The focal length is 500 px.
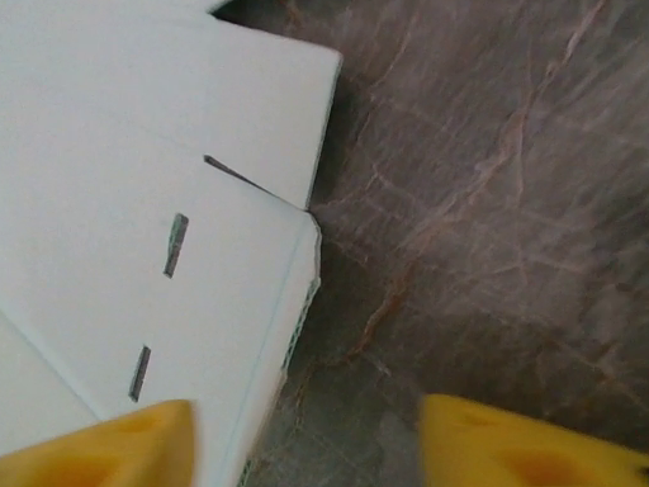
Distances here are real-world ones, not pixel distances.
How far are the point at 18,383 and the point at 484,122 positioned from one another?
0.207m

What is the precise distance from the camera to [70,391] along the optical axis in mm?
183

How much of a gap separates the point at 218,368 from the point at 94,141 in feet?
0.315

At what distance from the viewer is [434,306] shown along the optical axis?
0.106 m

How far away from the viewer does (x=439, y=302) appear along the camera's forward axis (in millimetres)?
106

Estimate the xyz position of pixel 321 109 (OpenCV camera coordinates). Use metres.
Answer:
(-0.001, -0.033, 0.121)

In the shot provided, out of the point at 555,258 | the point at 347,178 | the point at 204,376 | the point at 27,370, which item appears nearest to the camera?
the point at 555,258

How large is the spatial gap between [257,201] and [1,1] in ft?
0.595

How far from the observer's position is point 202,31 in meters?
0.144

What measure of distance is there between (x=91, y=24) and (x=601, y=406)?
19.3 centimetres

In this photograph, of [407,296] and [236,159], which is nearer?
[407,296]

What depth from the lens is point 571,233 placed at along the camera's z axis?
0.301ft

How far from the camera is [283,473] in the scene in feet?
0.424

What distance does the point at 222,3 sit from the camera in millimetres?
139

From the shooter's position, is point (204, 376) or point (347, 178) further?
point (204, 376)

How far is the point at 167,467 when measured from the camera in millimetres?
77

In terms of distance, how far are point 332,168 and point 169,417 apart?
6.7 cm

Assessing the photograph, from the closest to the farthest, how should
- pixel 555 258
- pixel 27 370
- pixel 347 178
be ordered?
pixel 555 258 < pixel 347 178 < pixel 27 370

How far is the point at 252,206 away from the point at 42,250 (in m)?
0.114

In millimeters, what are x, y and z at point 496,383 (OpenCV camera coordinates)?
(34, 28, 100)

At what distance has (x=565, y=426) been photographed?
0.305 ft

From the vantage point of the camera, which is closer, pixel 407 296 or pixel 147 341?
pixel 407 296

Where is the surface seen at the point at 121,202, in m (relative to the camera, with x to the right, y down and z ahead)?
(-0.069, -0.014, 0.165)
